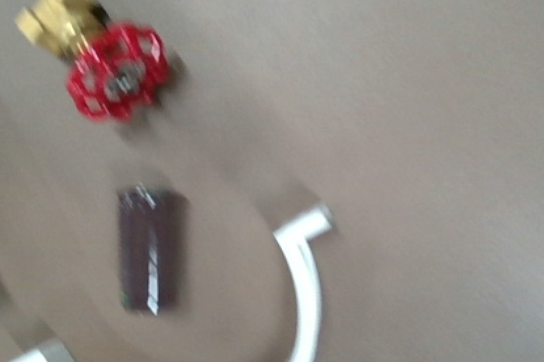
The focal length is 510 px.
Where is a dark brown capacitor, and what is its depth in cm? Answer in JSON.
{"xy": [151, 211], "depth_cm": 25.5}
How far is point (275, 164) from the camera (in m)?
0.263
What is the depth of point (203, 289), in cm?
28.2
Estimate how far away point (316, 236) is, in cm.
26.6
